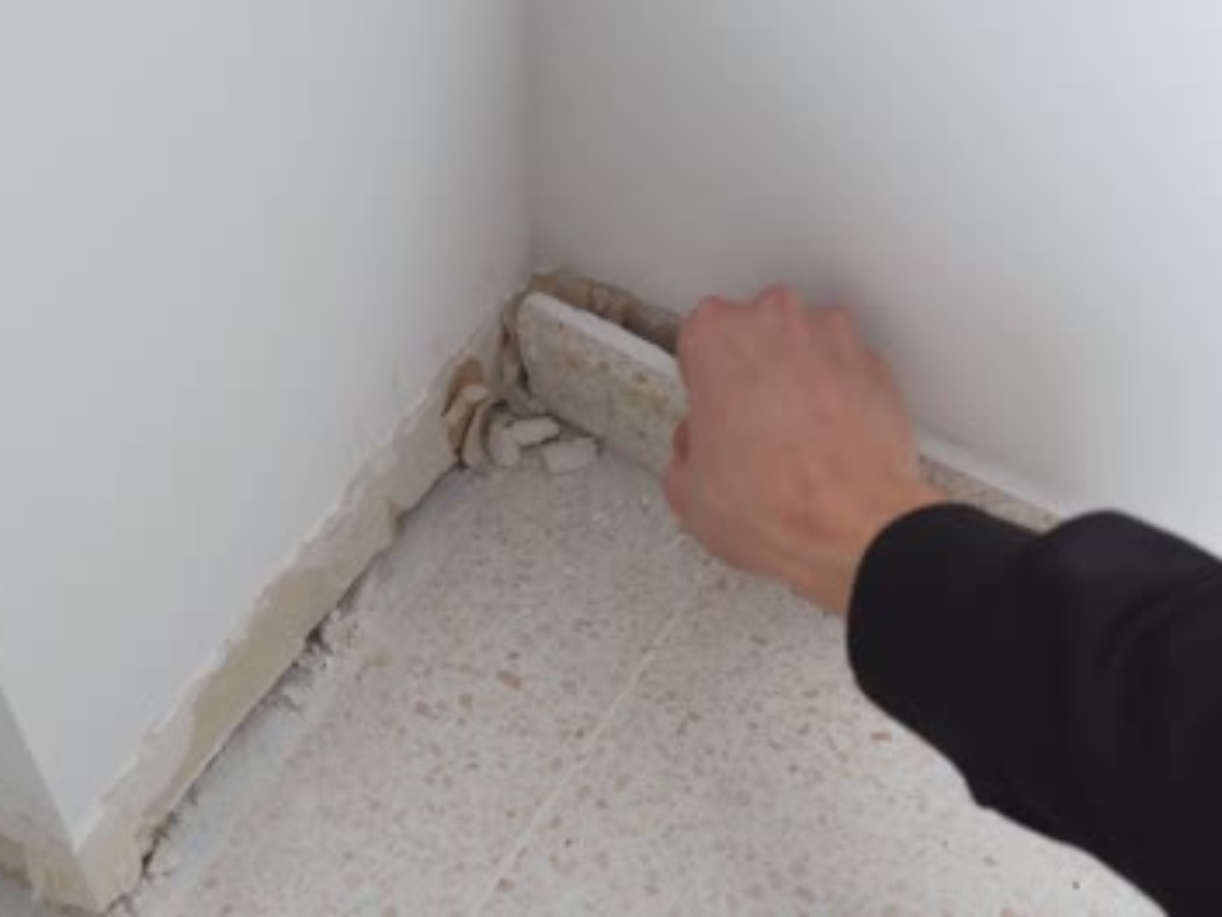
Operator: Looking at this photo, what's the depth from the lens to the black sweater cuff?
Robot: Approximately 1.010 metres.
